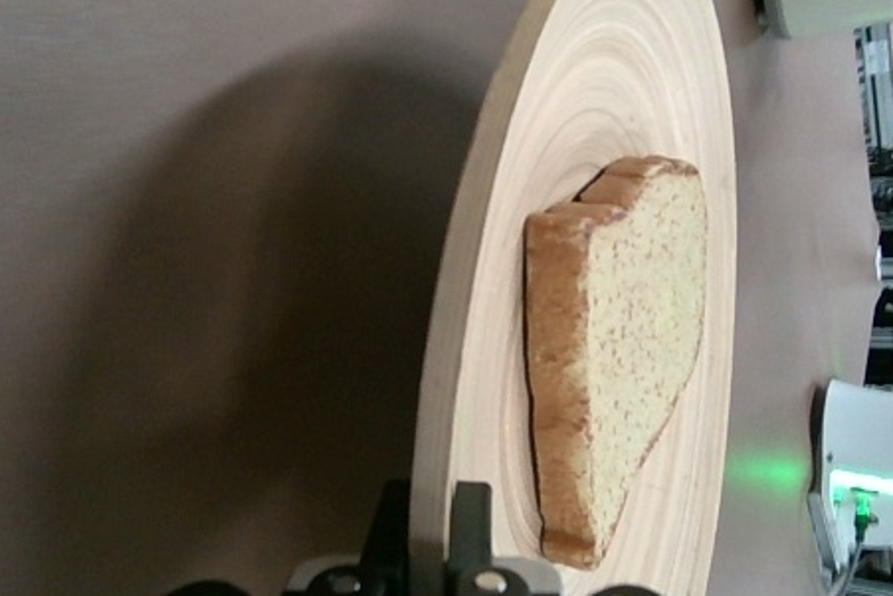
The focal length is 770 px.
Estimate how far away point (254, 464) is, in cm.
20.4
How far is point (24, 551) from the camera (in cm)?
15.5
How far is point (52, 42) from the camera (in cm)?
16.4
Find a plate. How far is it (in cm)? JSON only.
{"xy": [616, 42], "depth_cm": 22.9}
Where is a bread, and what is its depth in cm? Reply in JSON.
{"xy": [626, 339], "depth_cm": 22.0}
